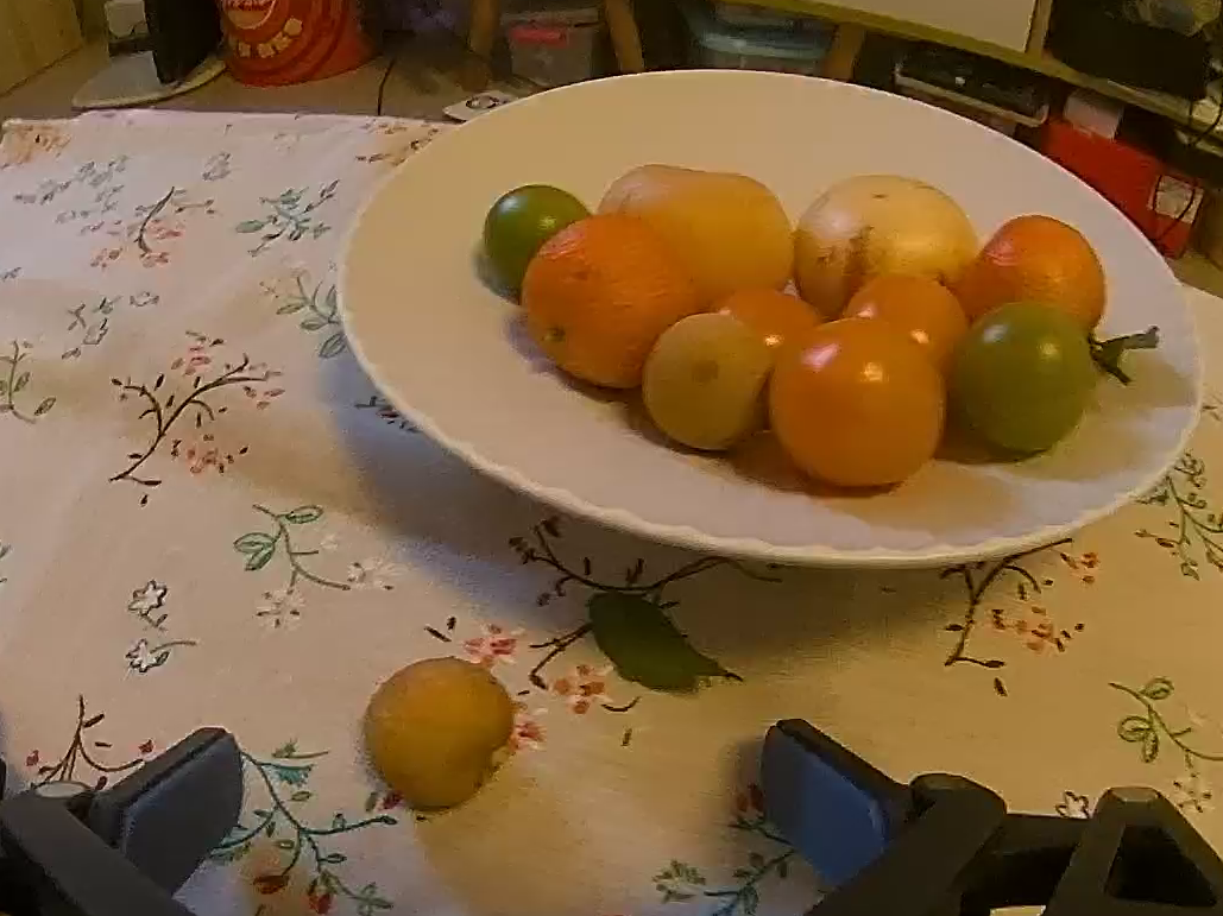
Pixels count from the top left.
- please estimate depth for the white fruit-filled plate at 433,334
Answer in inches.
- about 7.4 inches
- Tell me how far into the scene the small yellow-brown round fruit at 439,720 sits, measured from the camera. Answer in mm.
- about 143 millimeters
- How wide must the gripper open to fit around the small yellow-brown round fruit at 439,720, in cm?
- about 2.6 centimeters
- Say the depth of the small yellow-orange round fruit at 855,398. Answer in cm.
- about 14.1 centimeters
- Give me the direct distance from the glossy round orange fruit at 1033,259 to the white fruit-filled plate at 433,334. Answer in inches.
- about 5.2 inches
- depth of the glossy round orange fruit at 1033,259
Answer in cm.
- about 15.6 centimeters
